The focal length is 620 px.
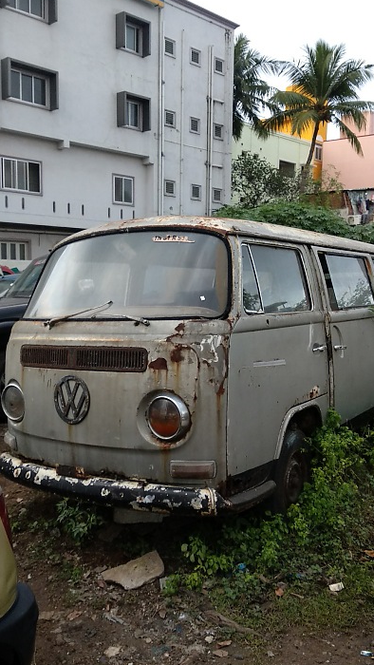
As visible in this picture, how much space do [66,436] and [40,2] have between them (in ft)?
76.5

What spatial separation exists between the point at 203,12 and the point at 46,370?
28.3 meters

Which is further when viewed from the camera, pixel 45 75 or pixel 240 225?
pixel 45 75

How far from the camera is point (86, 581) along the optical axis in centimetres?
364

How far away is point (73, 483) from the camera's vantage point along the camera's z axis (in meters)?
3.52

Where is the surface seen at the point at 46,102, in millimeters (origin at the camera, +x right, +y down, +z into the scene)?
(-5128, -8434, 22972)

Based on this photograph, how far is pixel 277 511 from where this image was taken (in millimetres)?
3952

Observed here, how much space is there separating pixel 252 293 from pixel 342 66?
28376mm

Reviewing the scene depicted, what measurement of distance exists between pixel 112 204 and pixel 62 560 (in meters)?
22.8

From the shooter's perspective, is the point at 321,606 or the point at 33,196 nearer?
the point at 321,606

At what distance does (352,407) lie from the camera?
5.13m

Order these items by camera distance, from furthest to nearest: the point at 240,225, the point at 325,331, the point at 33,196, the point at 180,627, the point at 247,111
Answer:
the point at 247,111, the point at 33,196, the point at 325,331, the point at 240,225, the point at 180,627

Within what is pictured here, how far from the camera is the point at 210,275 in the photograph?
3.63 metres

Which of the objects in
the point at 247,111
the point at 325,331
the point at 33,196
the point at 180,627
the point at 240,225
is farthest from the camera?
the point at 247,111

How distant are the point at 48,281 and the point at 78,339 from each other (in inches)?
32.2

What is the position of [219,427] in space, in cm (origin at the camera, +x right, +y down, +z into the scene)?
(17, 50, 329)

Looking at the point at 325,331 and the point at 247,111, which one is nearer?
the point at 325,331

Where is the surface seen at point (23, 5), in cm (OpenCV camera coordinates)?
(-579, -1156, 2220)

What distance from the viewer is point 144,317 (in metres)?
3.57

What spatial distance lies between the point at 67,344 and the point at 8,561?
1.75 meters

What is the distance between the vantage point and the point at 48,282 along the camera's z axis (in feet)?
14.0

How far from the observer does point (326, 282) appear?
4.79m

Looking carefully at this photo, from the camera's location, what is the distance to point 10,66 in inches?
848
